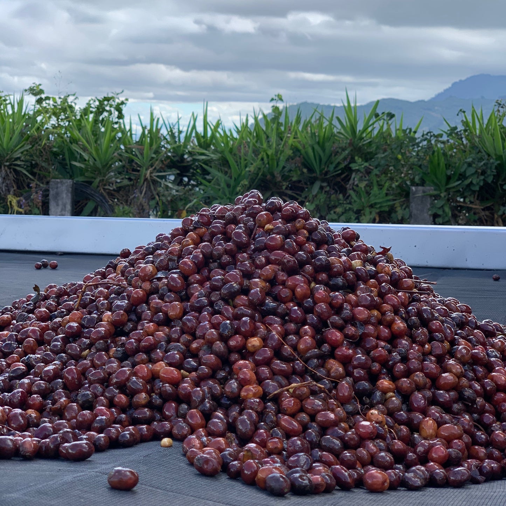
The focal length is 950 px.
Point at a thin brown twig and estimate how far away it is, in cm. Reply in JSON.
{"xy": [313, 370], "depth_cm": 55.2}
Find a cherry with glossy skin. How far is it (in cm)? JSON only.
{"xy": [122, 478], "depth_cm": 46.4}
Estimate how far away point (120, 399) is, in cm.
55.0
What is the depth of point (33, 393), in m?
0.568
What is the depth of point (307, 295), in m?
0.592
